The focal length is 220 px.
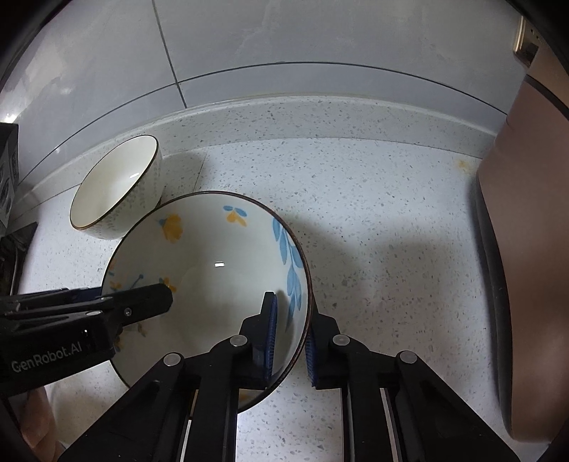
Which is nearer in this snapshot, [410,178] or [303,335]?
[303,335]

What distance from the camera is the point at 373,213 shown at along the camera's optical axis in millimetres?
187

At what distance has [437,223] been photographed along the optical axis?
176 mm

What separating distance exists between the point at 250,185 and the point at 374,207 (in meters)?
0.12

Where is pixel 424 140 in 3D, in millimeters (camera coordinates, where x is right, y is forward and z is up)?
(181, 229, 135)

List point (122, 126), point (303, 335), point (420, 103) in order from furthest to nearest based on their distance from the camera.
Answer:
point (122, 126)
point (420, 103)
point (303, 335)

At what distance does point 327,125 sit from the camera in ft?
0.77

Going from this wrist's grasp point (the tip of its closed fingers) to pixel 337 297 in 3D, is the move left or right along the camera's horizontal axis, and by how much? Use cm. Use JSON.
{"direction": "right", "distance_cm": 3.5}

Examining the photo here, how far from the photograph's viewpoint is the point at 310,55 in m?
0.17

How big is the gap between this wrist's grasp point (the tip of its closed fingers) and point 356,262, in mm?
67

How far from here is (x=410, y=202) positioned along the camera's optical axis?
0.624ft

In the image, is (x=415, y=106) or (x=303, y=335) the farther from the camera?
(x=415, y=106)

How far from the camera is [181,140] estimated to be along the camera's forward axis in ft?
0.83

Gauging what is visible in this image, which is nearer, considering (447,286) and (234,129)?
(447,286)

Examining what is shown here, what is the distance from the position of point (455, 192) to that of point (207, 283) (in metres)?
0.27

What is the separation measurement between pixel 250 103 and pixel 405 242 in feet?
0.74

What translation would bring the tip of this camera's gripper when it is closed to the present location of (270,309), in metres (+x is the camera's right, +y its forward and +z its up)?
(-0.010, -0.026, 0.004)

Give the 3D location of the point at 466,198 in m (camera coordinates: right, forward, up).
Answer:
(0.206, 0.188, 0.051)

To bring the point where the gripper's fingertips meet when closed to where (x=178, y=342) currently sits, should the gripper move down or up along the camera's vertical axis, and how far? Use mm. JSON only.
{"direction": "down", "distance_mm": 38}

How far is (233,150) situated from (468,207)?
28.6 cm

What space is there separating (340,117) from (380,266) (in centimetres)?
17.8

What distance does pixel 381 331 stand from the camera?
0.14m

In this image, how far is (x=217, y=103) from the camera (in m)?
0.22

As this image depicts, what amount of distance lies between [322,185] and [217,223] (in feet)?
0.36

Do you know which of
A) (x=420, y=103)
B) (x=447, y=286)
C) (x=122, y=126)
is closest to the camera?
(x=447, y=286)

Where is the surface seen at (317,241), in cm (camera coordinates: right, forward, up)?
(2.3, 17.9, 0.1)

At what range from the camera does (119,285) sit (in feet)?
0.39
